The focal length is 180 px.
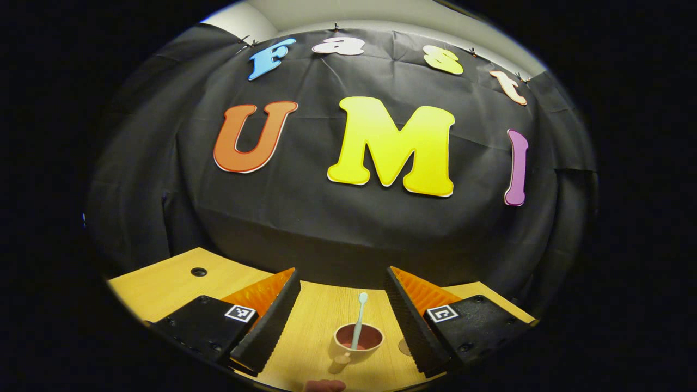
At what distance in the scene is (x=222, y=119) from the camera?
43.5 cm

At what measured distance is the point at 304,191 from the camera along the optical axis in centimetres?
42.0

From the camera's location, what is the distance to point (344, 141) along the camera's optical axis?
0.42 meters

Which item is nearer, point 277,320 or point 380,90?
point 277,320

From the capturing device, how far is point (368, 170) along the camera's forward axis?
1.367 feet

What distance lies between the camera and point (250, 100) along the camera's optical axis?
1.449 feet

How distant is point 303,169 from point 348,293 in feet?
1.27

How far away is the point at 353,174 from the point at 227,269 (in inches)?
18.40

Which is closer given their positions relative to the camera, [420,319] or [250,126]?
[420,319]

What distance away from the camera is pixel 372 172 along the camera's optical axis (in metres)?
0.42

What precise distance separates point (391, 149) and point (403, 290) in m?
0.38

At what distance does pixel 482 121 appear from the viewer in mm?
394

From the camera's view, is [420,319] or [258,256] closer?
[420,319]

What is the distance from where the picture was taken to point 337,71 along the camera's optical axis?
429 mm

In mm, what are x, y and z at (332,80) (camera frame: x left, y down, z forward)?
(45, -436, 431)

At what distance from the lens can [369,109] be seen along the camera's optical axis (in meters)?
0.42

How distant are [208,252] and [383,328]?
568mm

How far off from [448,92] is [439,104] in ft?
0.31

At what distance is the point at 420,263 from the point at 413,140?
37.4 cm

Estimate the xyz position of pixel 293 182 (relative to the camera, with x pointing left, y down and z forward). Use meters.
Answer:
(0.134, -0.050, 0.423)

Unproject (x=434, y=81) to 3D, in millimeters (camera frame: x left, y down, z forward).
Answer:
(-300, -463, 404)
